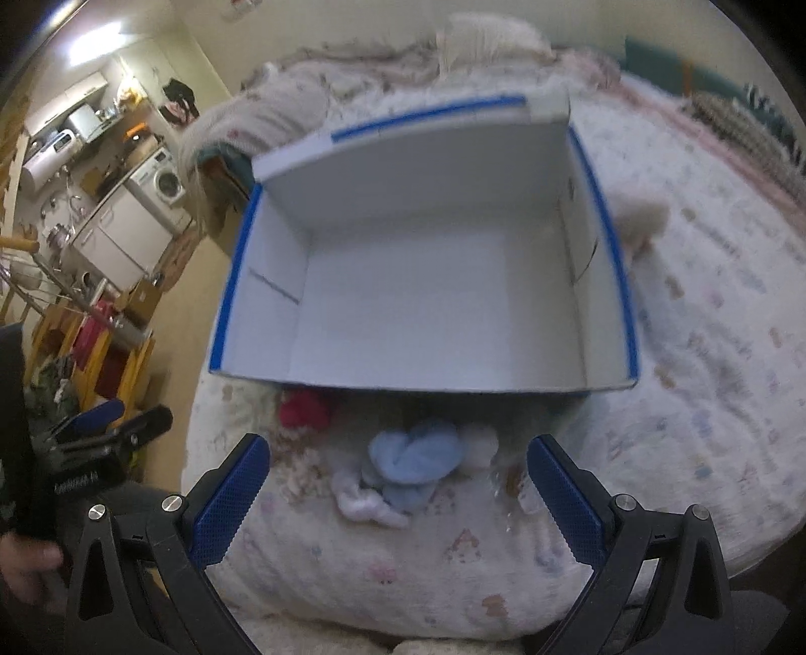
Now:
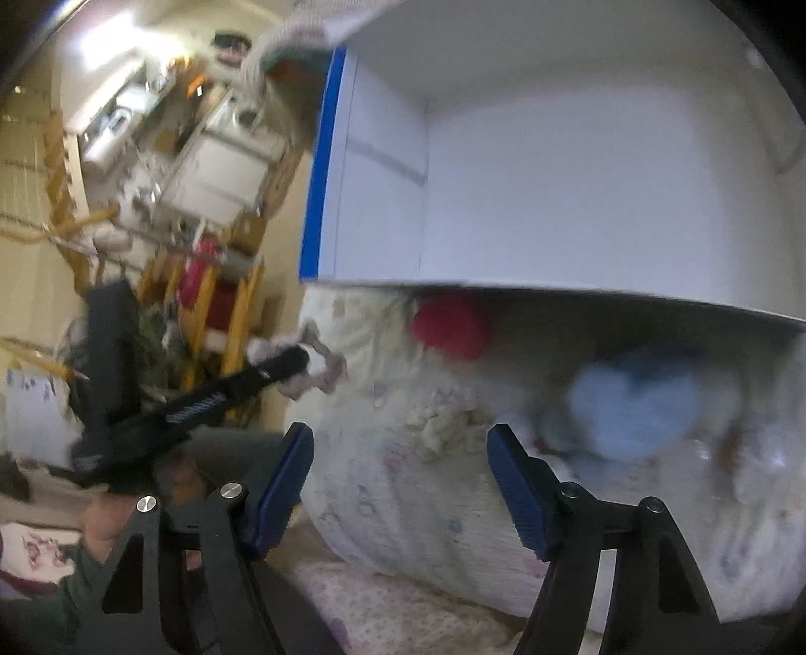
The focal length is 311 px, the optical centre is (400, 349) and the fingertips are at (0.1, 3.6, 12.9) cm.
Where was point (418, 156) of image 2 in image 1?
[298, 283]
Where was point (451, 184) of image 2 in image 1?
[319, 306]
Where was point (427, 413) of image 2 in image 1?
[289, 469]
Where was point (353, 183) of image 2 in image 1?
[251, 301]
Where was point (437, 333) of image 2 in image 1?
[297, 416]
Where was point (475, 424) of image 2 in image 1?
[322, 476]
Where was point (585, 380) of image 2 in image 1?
[376, 437]
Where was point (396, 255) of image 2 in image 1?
[273, 359]
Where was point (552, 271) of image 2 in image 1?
[377, 375]
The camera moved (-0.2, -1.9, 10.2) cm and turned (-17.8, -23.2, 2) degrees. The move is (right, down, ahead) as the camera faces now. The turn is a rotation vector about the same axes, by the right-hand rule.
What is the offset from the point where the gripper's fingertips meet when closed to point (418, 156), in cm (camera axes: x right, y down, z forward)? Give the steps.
In image 1: (298, 283)
Lens distortion: too large to triangulate
Depth ≈ 24.0 cm
Right of the camera ≈ 1.6 cm
Down from the camera ≈ -17.3 cm
Offset = (right, down, depth) - fingertips = (1.6, -17.3, 24.0) - (0.1, 3.6, 12.9) = (1.5, -20.9, 11.1) cm
Between the fingers? no
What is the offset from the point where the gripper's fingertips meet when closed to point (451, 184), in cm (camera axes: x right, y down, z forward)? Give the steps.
In image 1: (319, 306)
Lens distortion: too large to triangulate
Depth ≈ 23.8 cm
Right of the camera ≈ 4.3 cm
Down from the camera ≈ -14.2 cm
Offset = (right, down, depth) - fingertips = (4.3, -14.2, 23.8) - (0.1, 3.6, 12.9) = (4.2, -17.8, 10.9) cm
Between the fingers? no
